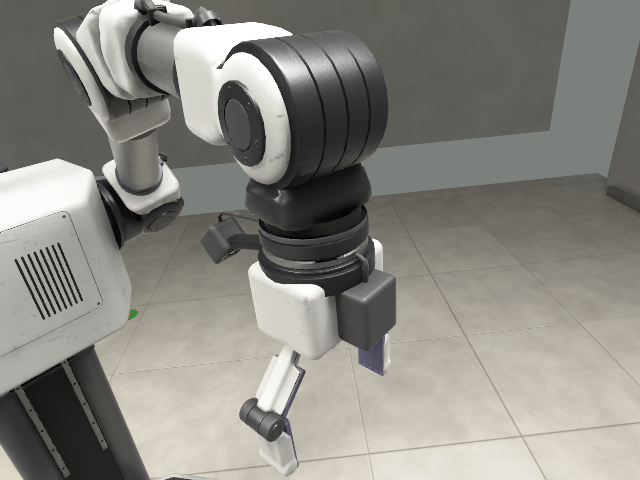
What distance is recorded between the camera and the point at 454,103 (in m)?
5.160

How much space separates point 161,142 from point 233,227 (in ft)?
17.390

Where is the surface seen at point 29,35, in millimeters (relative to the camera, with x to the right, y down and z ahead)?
(-3089, -2175, 4540)

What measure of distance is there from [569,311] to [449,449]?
1.146 metres

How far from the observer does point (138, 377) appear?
2124 mm

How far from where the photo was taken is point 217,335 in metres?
2.361

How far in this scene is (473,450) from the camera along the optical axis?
1.627 metres

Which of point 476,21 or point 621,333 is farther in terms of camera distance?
point 476,21

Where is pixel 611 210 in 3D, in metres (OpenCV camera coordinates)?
(2.254, -0.228, 3.301)

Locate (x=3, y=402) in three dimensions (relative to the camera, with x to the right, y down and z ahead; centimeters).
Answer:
(-59.5, 30.6, 80.3)

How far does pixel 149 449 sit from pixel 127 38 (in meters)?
1.847

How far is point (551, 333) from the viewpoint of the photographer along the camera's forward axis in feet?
7.069

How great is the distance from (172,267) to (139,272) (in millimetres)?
232

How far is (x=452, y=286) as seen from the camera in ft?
8.484

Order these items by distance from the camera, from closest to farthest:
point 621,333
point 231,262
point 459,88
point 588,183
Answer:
point 621,333 < point 231,262 < point 588,183 < point 459,88

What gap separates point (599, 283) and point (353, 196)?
2.787 meters

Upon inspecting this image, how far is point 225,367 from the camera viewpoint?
2.135 metres

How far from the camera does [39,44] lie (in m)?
4.585

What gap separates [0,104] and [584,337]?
19.600 feet

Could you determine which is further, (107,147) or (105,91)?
(107,147)

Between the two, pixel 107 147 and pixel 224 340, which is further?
pixel 107 147

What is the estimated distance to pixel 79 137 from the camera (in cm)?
505.3

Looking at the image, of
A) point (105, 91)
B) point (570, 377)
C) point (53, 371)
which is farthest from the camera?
point (570, 377)
